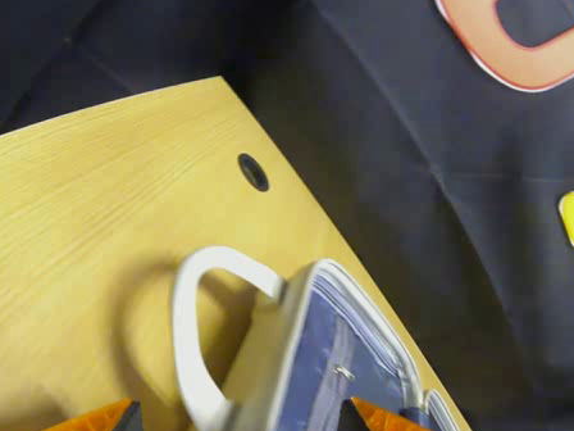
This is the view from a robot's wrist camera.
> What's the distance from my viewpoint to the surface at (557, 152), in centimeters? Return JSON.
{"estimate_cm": 50.2}
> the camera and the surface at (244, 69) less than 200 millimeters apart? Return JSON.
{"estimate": false}
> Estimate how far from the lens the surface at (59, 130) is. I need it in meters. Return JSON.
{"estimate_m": 0.224}
